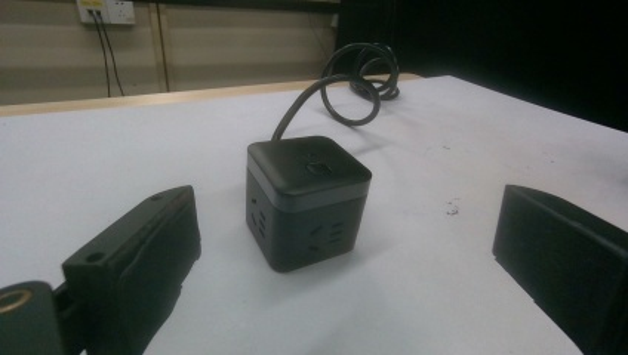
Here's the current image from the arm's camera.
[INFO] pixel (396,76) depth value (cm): 45.2
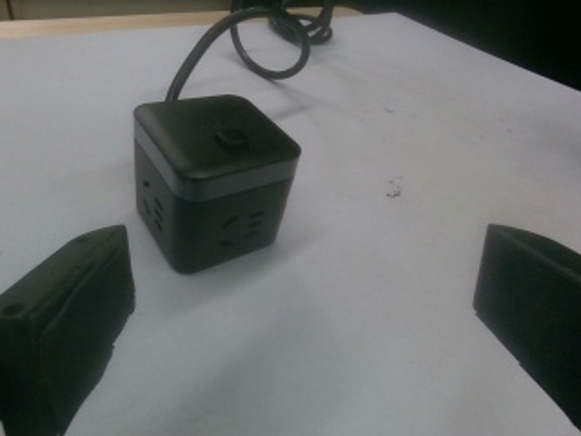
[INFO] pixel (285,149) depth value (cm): 17.1
